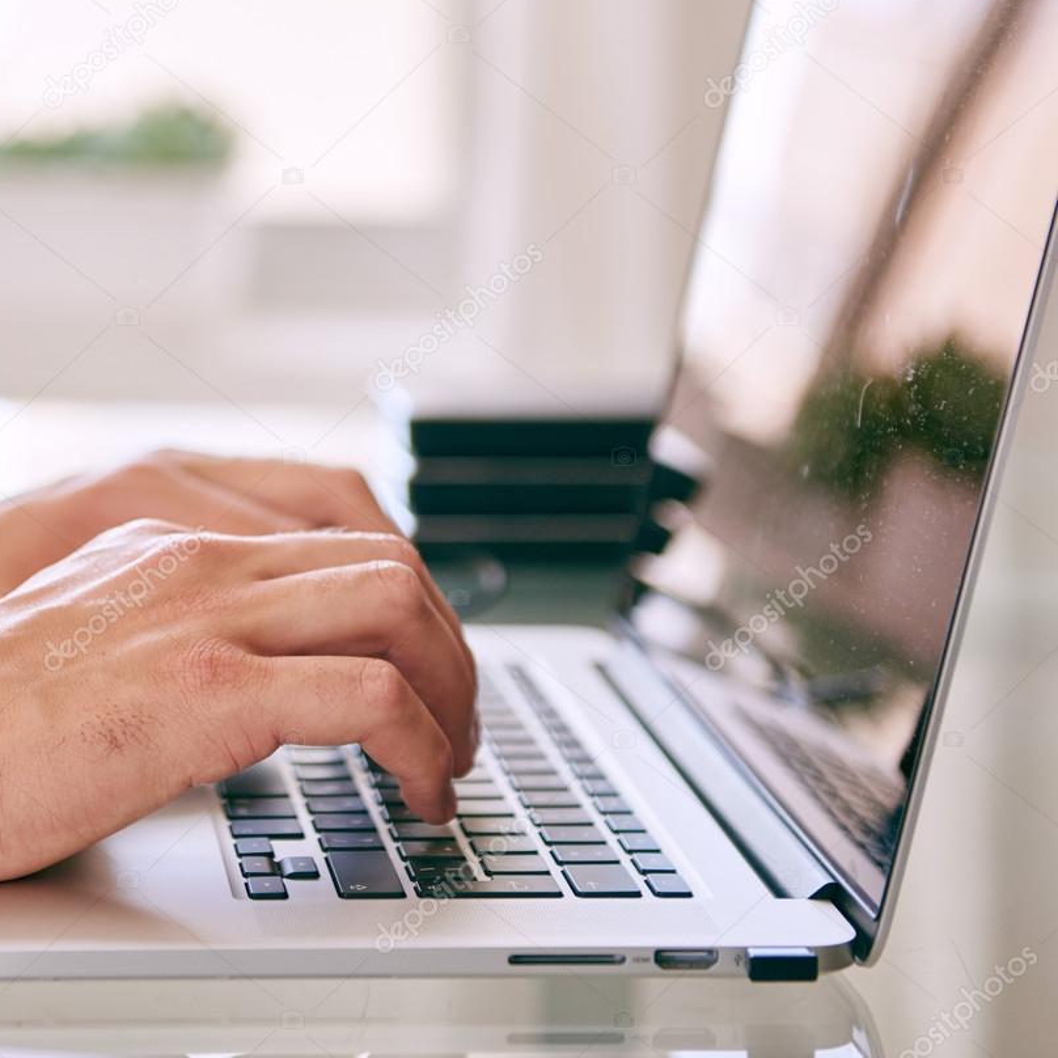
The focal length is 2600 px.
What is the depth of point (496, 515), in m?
0.925
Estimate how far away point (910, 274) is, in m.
0.634
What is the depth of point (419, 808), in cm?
61.3
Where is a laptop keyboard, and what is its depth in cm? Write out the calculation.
Location: (470, 857)
Endpoints: (229, 824), (643, 824)
Size in the image = 643 - 229 = 414 px
Physical size: about 9.9 cm
Depth = focal length * physical size / size in the image = 2600 * 9.9 / 414 = 62.2 cm
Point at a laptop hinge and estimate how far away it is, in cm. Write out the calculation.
Location: (718, 779)
Endpoints: (618, 635), (817, 897)
Size in the image = sqrt((817 - 618)^2 + (897 - 635)^2) = 329 px
Physical size: about 8.5 cm
Depth = focal length * physical size / size in the image = 2600 * 8.5 / 329 = 67.2 cm
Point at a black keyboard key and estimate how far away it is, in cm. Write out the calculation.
Location: (512, 888)
Endpoints: (458, 891), (558, 887)
Size in the image = sqrt((558 - 458)^2 + (891 - 887)^2) = 100 px
Physical size: about 2.3 cm
Depth = focal length * physical size / size in the image = 2600 * 2.3 / 100 = 59.8 cm
